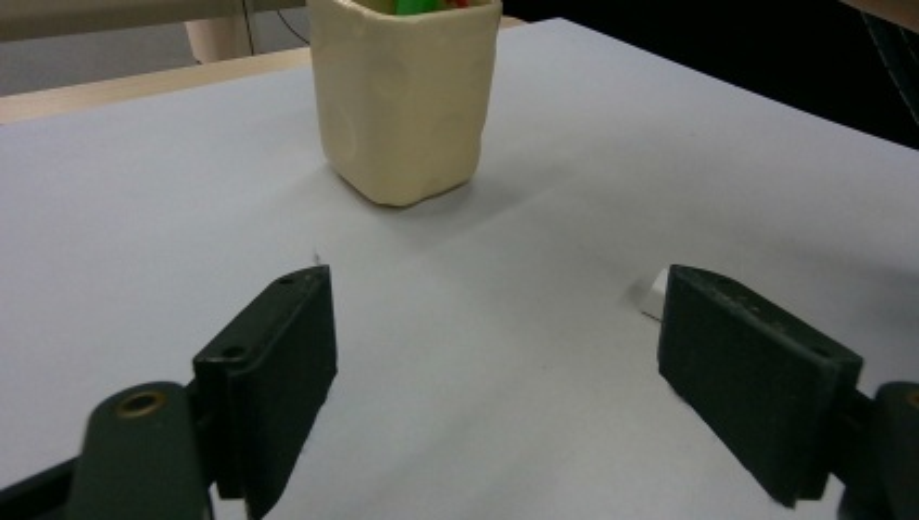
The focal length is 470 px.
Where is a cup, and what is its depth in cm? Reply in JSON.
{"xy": [404, 68], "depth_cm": 22.1}
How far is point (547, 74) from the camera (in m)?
0.479
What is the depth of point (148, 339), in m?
0.202
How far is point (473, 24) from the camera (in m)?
0.231
